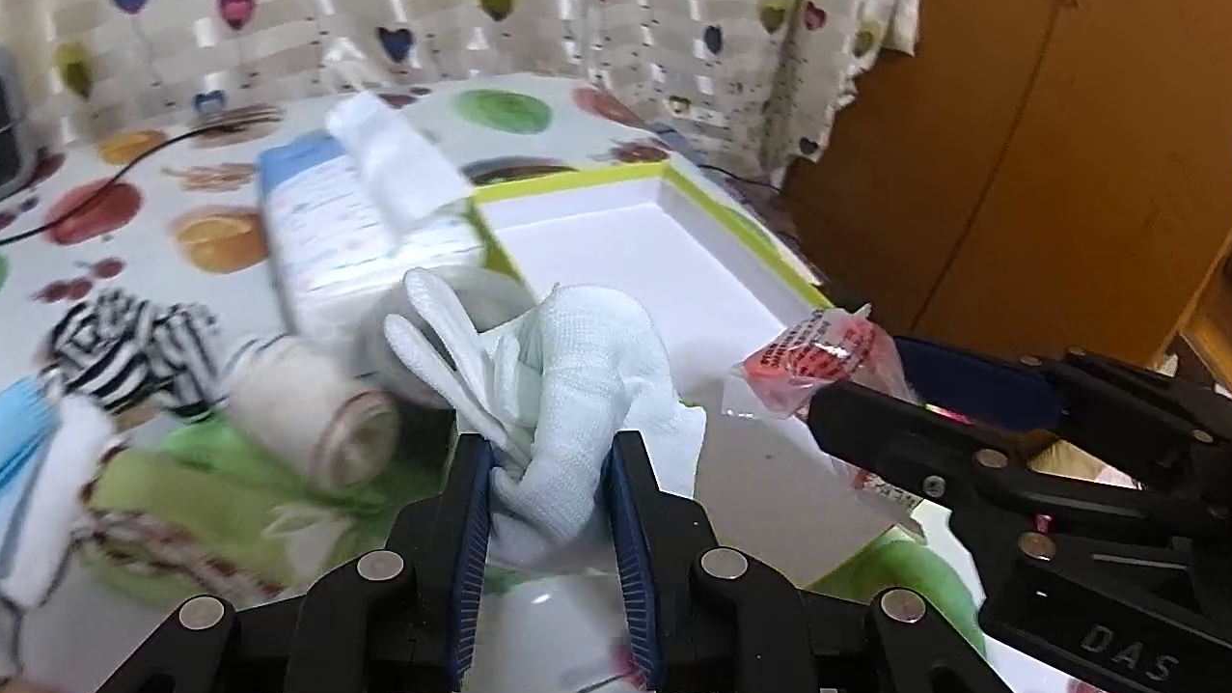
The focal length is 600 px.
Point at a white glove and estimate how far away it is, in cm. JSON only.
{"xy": [548, 383], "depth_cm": 11.3}
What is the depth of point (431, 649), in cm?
6.6
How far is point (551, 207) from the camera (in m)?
0.39
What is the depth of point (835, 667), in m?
0.06
